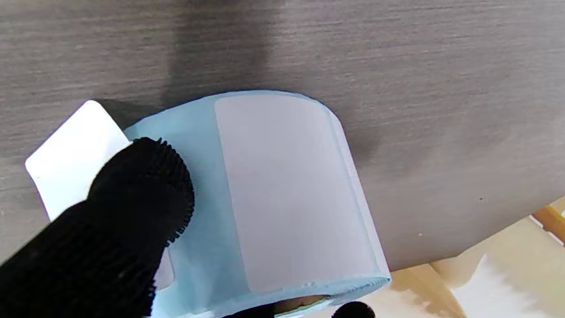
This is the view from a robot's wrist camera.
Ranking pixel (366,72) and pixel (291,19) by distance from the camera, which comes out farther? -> pixel (366,72)
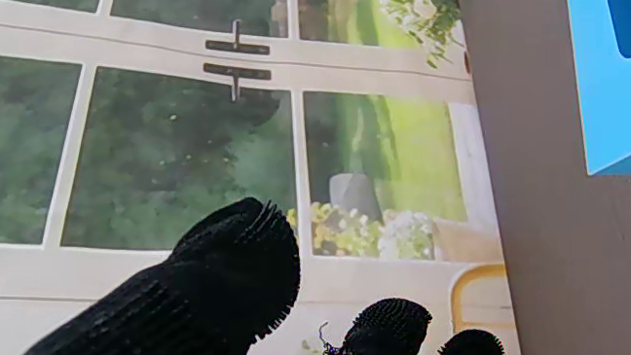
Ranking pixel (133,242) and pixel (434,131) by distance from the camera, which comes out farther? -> pixel (434,131)
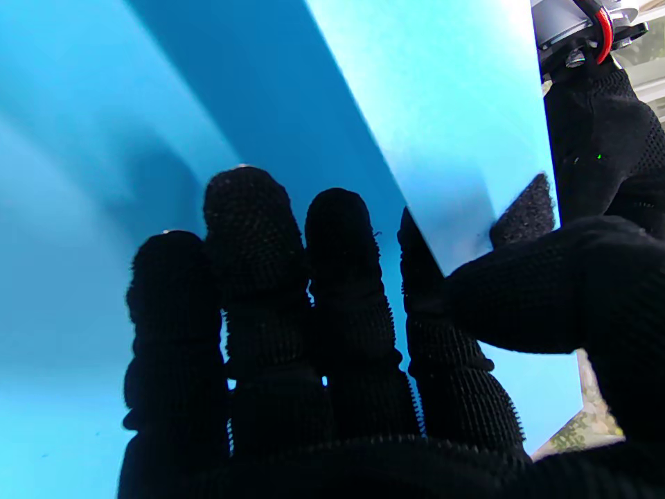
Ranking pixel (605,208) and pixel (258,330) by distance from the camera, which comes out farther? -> pixel (605,208)
